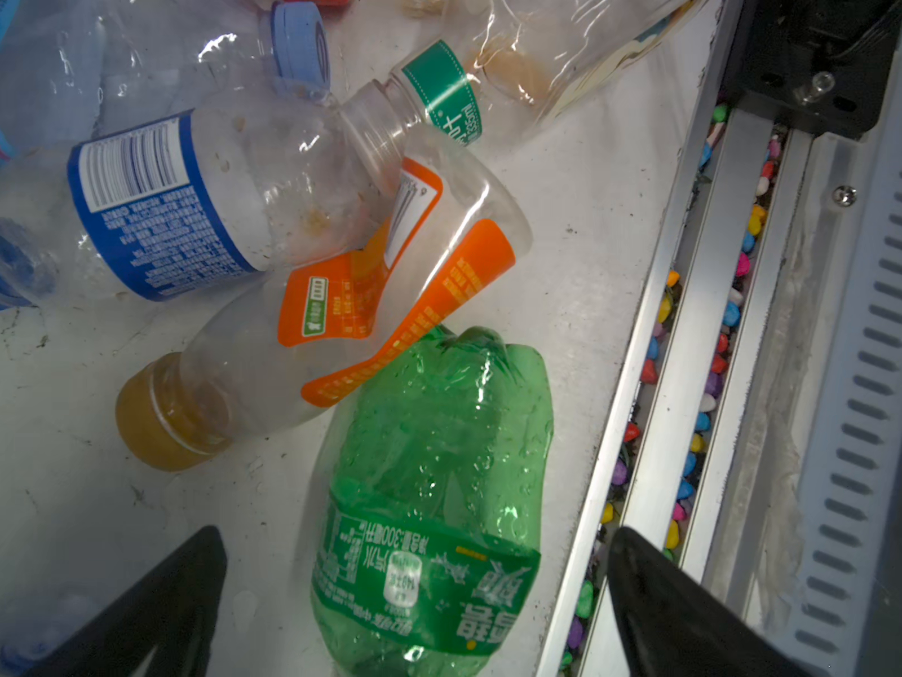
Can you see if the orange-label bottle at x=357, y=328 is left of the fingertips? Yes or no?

Yes.

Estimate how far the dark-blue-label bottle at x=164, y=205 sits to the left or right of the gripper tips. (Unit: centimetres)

8.3 centimetres left.

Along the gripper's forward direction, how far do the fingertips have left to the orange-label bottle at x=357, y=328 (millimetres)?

About 45 millimetres.

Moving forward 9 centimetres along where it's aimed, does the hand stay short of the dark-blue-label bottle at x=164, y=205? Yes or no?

No.

